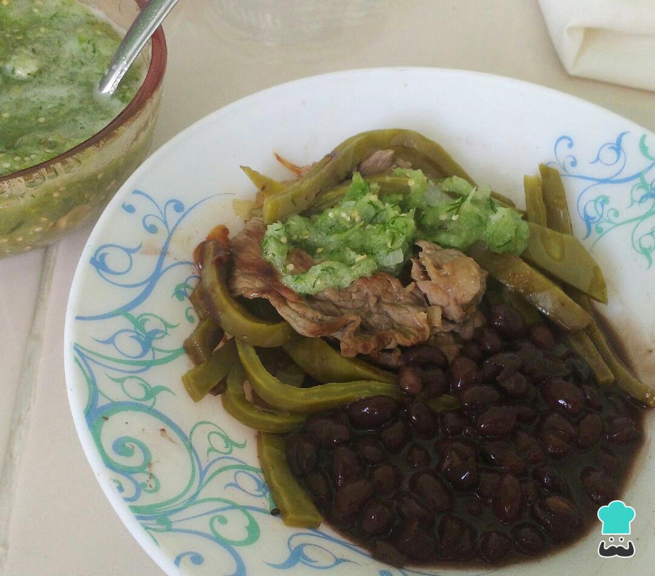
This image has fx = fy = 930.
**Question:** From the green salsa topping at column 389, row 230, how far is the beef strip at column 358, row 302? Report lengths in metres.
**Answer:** Roughly 0.026 meters.

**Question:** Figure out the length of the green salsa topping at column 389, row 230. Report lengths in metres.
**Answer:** Roughly 0.084 meters.

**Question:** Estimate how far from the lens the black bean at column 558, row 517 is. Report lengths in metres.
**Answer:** Roughly 0.268 meters.

